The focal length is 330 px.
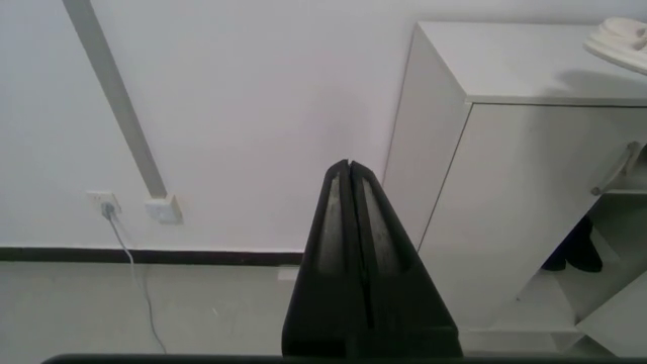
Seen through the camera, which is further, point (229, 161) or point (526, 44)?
point (229, 161)

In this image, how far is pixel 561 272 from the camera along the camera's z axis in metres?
0.945

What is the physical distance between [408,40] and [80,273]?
121.5 centimetres

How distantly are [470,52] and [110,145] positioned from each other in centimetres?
79.9

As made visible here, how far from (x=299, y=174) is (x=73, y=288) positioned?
851 millimetres

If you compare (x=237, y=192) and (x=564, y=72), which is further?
(x=237, y=192)

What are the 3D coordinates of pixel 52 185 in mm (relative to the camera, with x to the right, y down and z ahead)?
(-727, 0, 887)

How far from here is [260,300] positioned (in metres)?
1.053

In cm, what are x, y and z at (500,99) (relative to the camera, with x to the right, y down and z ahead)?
(21.2, -10.2, 38.8)

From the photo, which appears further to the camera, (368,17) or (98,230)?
(98,230)

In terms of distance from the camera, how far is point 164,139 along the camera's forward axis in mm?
784

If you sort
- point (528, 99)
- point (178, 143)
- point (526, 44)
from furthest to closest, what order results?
point (178, 143) > point (526, 44) > point (528, 99)

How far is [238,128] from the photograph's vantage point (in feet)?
2.514

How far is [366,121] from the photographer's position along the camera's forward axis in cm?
75.7

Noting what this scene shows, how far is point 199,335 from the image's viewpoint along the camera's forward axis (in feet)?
3.208

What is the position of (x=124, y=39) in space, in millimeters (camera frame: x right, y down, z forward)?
(-377, -279, 630)

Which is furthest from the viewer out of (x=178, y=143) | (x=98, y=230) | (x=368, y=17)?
(x=98, y=230)

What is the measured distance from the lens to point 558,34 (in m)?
0.558

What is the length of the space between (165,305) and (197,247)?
0.202 m

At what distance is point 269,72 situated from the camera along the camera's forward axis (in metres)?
0.675

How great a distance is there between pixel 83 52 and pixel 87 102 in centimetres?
11.9

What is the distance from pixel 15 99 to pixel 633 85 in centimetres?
110.6

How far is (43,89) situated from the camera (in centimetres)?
70.0
